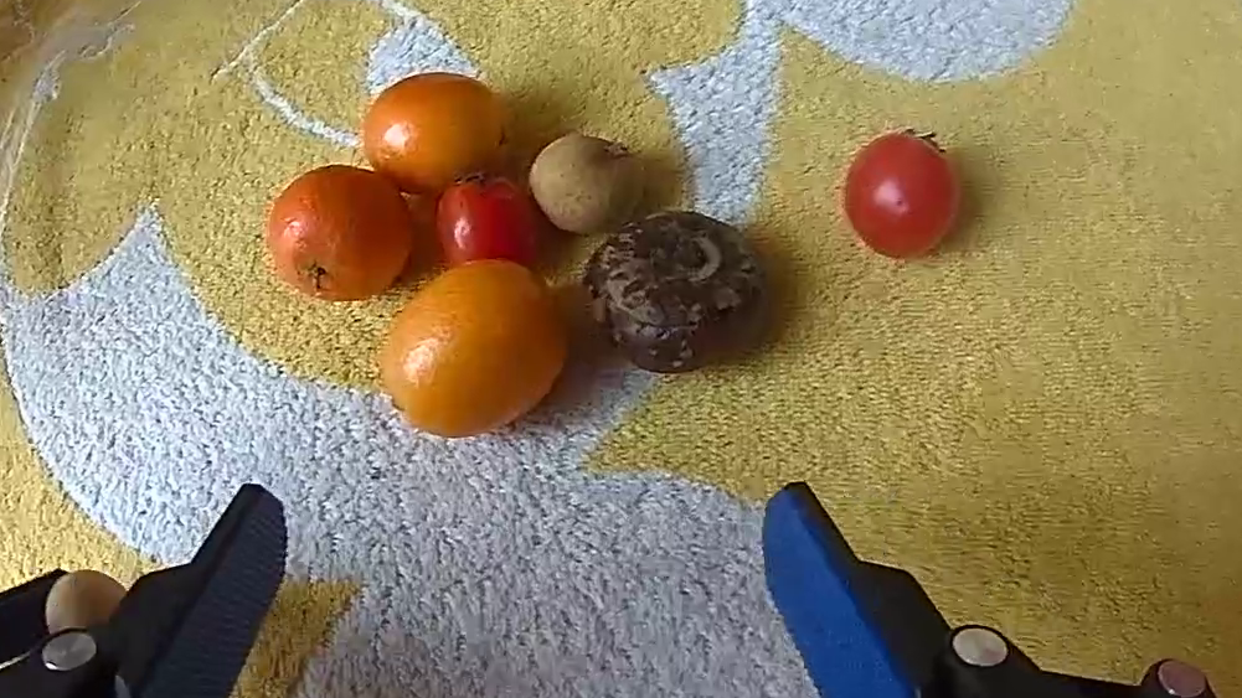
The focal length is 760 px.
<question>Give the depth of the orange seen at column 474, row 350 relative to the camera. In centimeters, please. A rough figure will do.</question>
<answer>Maybe 17 cm.</answer>
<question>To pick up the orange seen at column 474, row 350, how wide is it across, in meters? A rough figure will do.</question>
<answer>The orange seen at column 474, row 350: about 0.04 m.</answer>
